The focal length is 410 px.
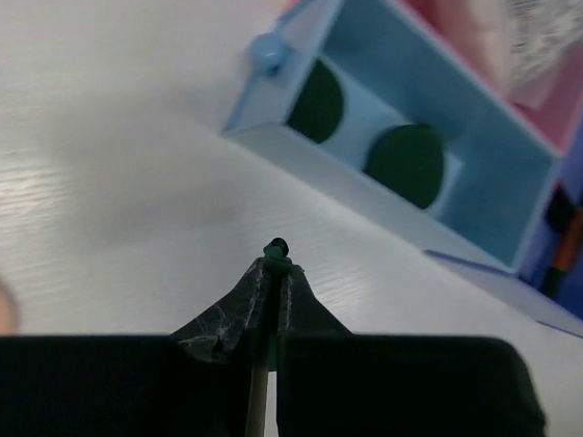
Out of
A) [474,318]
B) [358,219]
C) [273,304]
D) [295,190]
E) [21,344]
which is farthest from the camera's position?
[474,318]

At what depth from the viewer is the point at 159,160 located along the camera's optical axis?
20.7cm

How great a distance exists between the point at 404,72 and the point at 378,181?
0.209ft

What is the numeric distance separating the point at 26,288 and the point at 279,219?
13.1 cm

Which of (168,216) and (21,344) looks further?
(168,216)

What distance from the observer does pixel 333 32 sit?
21.2 centimetres

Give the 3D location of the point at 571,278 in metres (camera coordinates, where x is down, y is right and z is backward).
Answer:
(0.053, 0.245, -0.351)

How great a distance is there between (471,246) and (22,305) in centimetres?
22.1

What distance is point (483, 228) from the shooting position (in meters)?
0.25

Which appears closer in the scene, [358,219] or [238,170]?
[238,170]

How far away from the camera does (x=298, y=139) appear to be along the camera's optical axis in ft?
0.54

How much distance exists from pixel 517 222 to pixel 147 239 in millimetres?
207

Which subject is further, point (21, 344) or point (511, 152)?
point (511, 152)

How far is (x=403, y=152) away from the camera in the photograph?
0.821 ft

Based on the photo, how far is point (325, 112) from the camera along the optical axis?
231mm

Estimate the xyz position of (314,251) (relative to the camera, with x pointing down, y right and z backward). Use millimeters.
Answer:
(21, 14, -253)

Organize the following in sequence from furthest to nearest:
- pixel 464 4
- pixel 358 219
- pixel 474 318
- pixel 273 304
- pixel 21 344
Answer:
pixel 474 318
pixel 358 219
pixel 464 4
pixel 273 304
pixel 21 344

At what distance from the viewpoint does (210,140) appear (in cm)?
21.8

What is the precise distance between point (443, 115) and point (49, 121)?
0.21 meters

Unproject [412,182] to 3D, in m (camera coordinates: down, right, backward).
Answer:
(-0.023, 0.076, -0.257)

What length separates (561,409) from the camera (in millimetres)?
398

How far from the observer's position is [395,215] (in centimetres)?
21.9

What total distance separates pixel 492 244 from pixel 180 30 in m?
0.21
